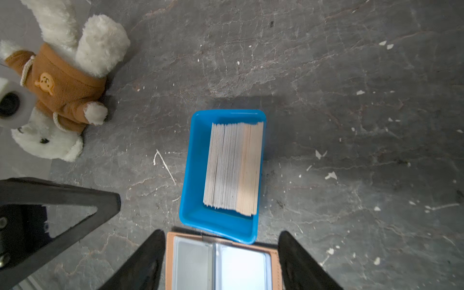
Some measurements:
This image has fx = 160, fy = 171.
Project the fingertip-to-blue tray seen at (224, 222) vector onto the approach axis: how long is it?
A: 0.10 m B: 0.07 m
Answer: B
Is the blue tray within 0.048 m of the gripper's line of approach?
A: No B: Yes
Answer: A
